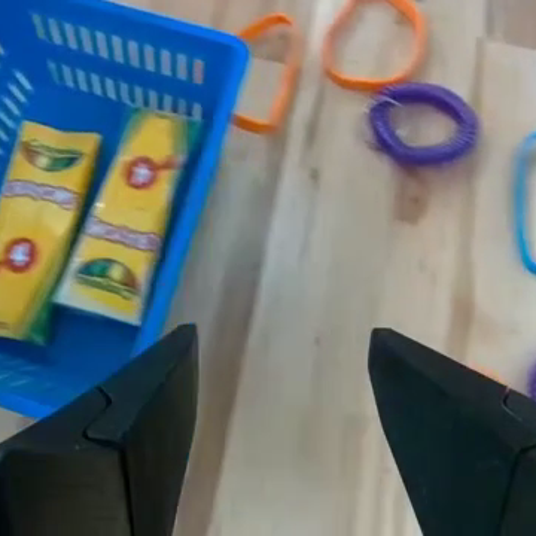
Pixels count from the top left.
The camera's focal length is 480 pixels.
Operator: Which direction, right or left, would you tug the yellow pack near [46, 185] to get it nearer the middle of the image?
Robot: Right.
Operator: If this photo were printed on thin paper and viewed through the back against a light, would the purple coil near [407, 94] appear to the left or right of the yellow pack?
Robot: Left.
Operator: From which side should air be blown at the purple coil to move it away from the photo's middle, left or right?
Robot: Left.
